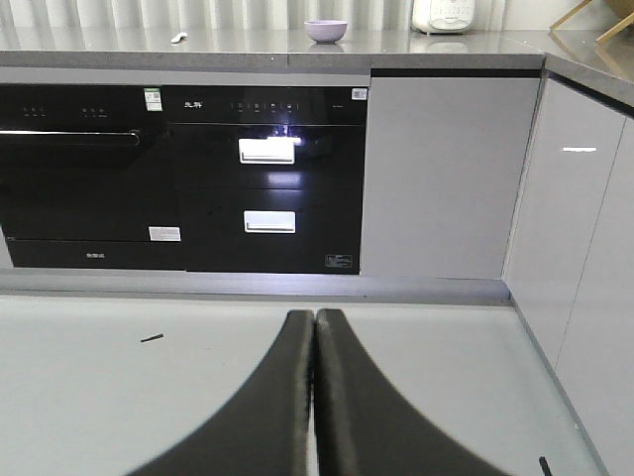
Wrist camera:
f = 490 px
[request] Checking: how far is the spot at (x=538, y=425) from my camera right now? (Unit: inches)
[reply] approximately 48.5 in
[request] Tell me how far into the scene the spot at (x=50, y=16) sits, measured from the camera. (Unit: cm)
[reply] approximately 193.3 cm
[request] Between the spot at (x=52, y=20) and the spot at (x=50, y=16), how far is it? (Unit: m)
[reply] approximately 0.017 m
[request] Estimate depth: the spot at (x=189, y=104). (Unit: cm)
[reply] approximately 141.2 cm
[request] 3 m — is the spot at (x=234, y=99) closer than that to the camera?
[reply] yes
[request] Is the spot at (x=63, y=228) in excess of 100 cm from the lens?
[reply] yes
